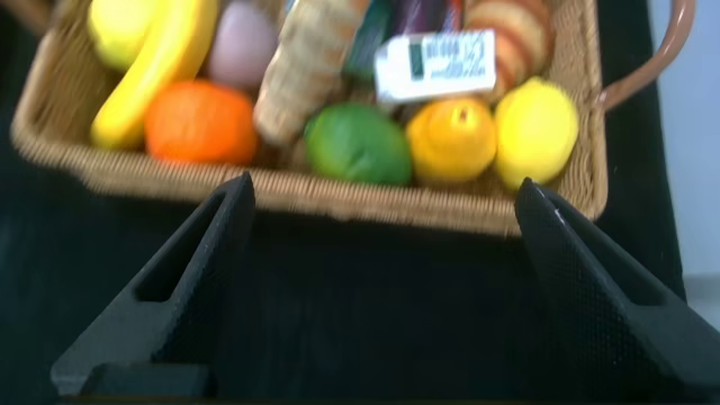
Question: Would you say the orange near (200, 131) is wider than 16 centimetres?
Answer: Nope.

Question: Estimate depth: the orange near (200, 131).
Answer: Approximately 237 millimetres.

